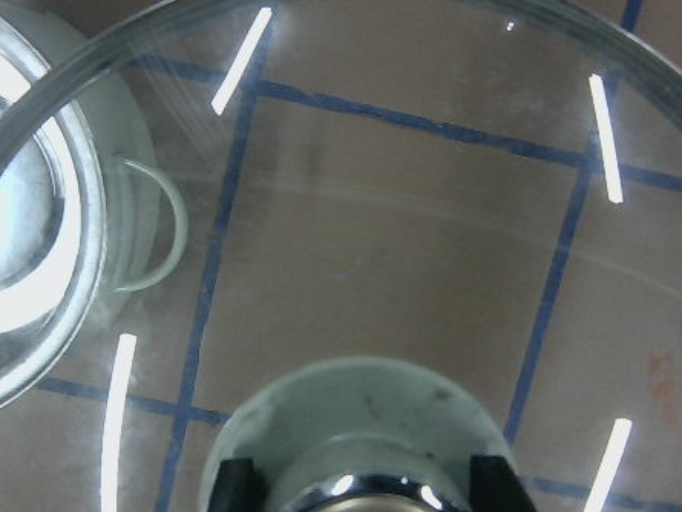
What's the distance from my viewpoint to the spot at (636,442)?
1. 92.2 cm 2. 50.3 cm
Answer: 2. 50.3 cm
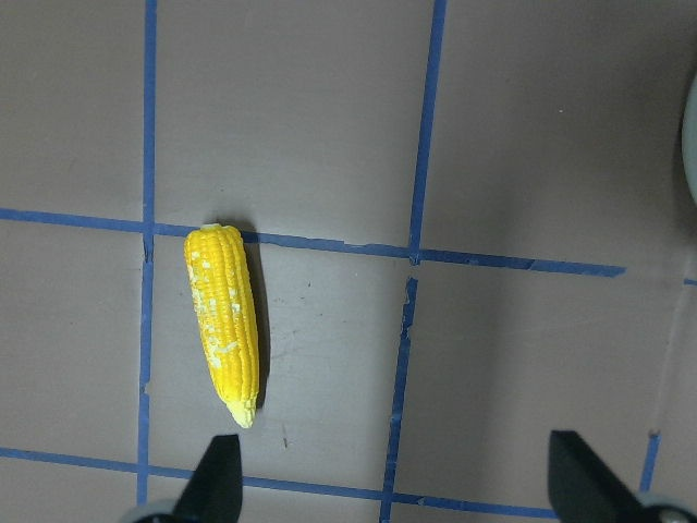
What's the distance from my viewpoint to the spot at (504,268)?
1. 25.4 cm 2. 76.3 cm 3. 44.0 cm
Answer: 3. 44.0 cm
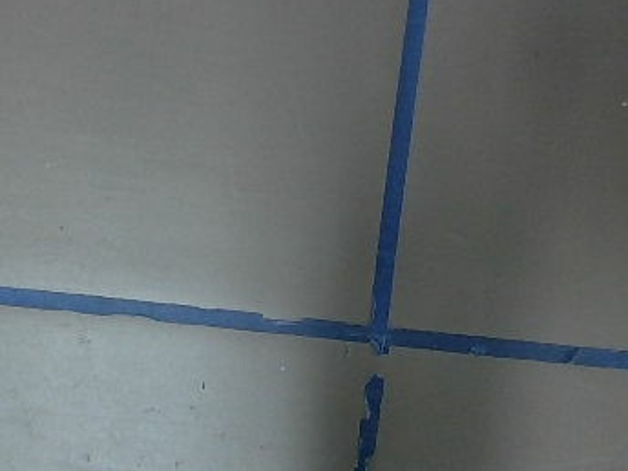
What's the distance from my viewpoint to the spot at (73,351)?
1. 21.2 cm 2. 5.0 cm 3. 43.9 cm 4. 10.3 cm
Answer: 3. 43.9 cm
